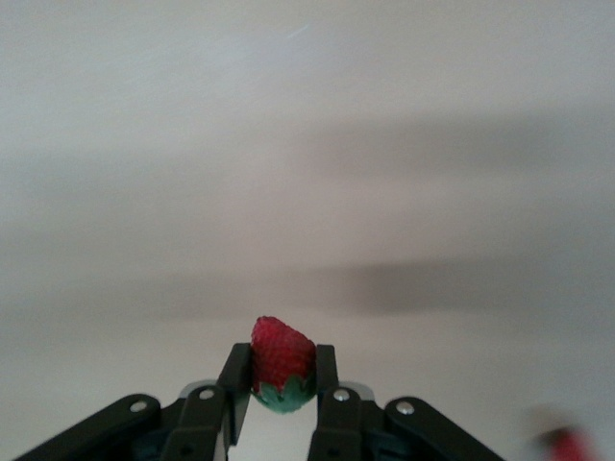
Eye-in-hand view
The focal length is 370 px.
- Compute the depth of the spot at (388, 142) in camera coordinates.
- approx. 0.217 m
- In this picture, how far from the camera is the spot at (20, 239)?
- approx. 0.267 m
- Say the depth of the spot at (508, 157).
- approx. 0.212 m
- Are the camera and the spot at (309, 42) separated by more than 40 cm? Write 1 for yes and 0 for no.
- 0
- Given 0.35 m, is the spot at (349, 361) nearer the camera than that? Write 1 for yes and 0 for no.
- 1
